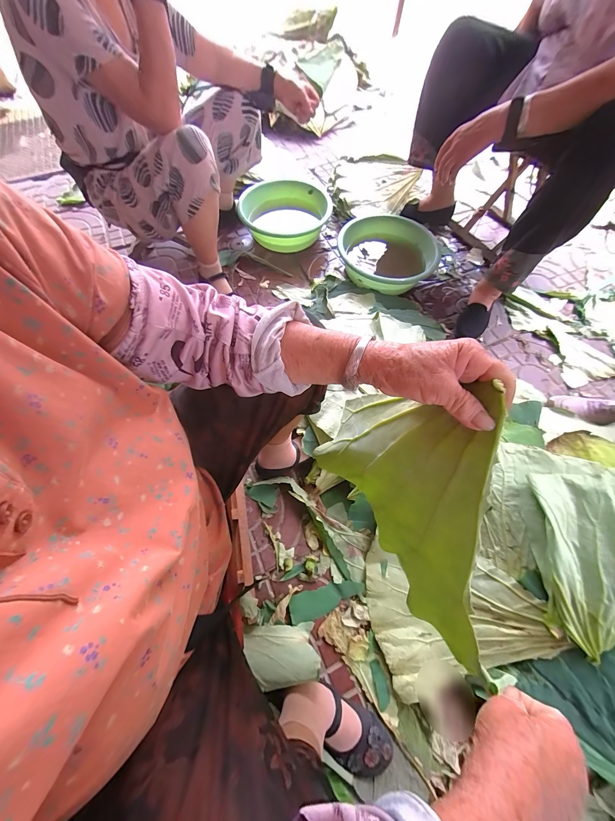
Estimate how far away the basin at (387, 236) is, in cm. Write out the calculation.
Edges: (339, 253), (441, 253)
Physical size ~ 36.4 cm
Apparent size = 441 - 339 = 102 px
Focal length ~ 280 px
Depth = focal length * physical size / apparent size = 280 * 36.4 / 102 = 99.9 cm
